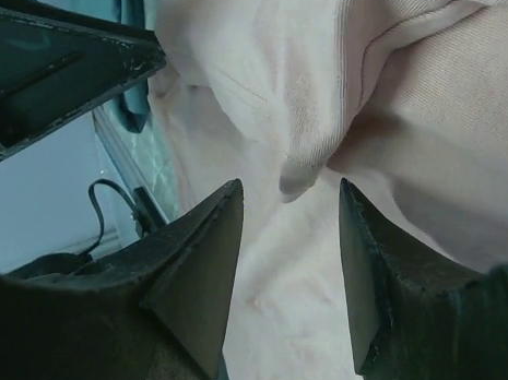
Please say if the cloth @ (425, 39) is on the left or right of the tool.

right

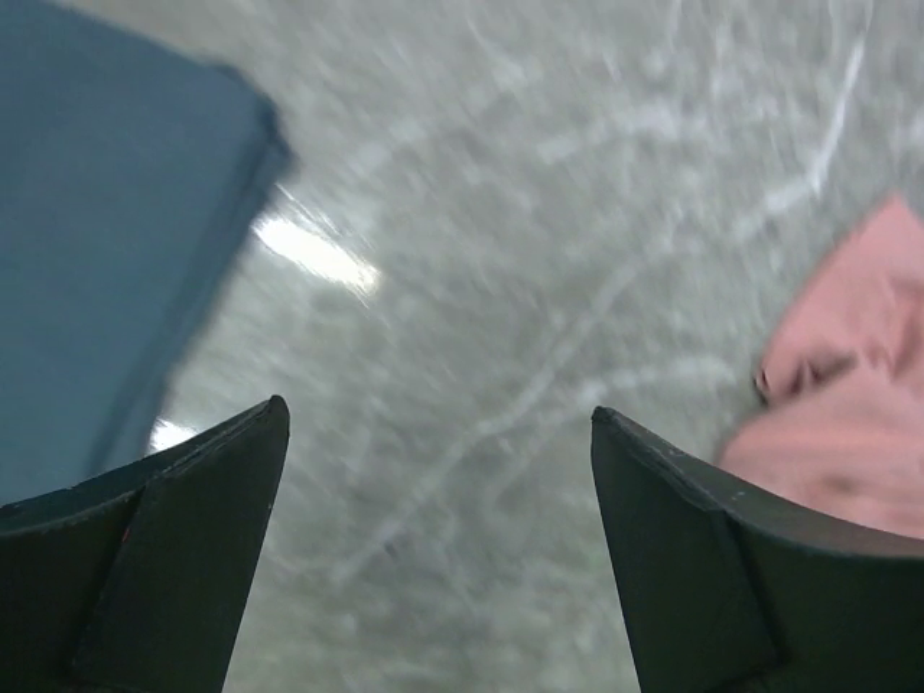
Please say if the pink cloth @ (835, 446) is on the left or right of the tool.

right

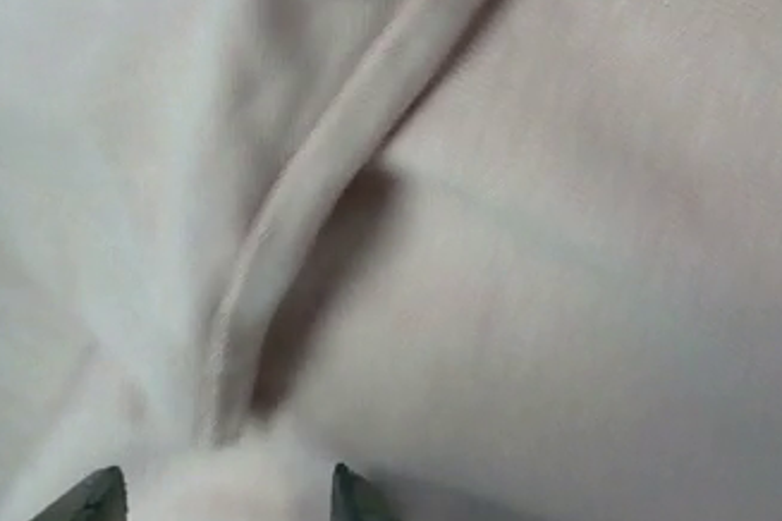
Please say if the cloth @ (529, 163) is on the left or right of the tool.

right

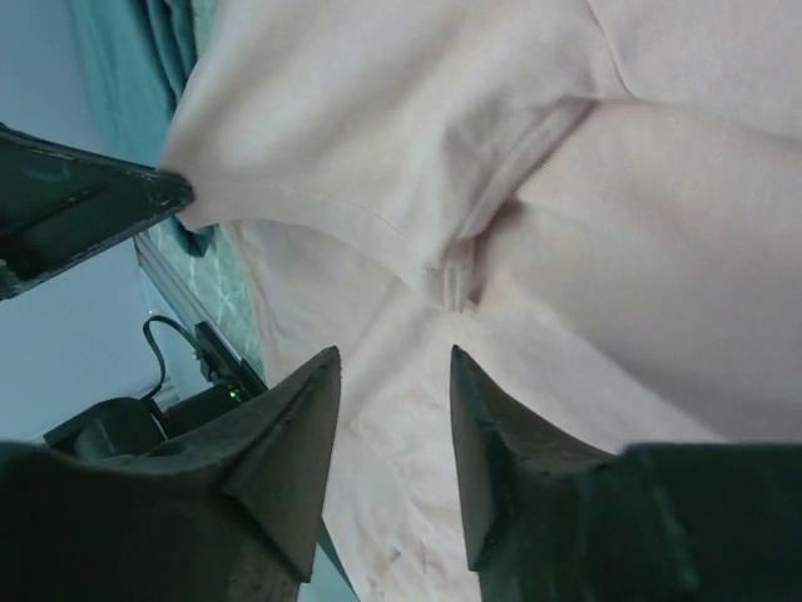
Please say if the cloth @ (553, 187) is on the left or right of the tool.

right

